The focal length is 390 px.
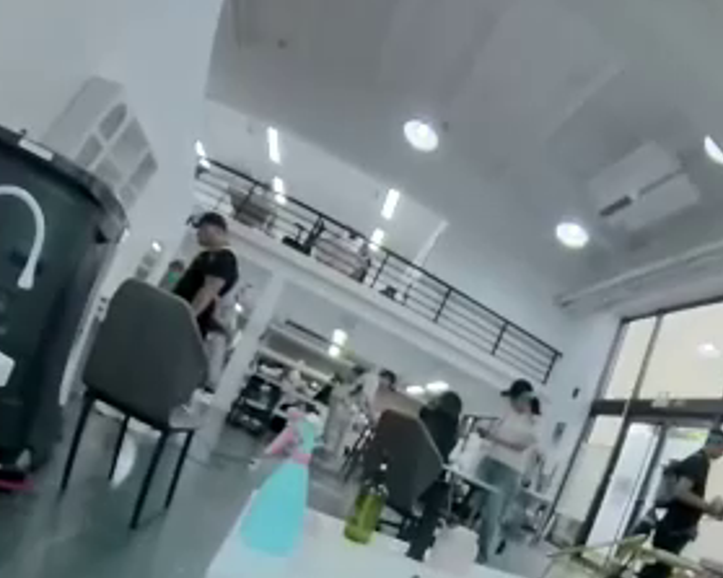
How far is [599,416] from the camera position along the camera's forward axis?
5.060 meters

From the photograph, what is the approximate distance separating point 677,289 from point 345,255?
4928 millimetres

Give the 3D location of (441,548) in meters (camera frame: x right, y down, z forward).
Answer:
(0.143, 0.511, 0.652)

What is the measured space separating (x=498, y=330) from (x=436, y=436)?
427.3cm

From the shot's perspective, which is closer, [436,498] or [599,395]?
[436,498]

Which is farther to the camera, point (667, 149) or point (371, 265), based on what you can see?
point (371, 265)

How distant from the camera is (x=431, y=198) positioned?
6.507 meters

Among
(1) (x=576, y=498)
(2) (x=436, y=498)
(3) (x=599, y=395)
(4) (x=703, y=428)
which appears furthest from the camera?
(3) (x=599, y=395)

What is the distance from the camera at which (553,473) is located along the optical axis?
507.0 cm

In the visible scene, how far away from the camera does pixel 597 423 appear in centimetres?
502.6

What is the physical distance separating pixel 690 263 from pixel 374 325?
178.41 inches

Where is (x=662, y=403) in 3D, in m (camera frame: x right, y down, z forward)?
(3.948, 1.279, 4.051)

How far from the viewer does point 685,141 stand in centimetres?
359.8

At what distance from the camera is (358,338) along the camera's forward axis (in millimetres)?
5953

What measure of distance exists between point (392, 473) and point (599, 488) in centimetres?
443.4

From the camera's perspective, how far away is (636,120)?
151.68 inches

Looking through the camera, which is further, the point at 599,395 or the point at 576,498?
the point at 599,395

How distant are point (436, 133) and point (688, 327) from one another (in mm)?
4447

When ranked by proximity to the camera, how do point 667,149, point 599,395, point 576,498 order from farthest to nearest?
point 599,395
point 576,498
point 667,149

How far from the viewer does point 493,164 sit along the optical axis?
552.3 centimetres

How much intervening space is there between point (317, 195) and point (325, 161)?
52.0 cm

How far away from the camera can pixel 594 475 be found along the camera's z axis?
4.401 meters

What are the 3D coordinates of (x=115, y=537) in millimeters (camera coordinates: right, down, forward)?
(-877, 735, 1087)
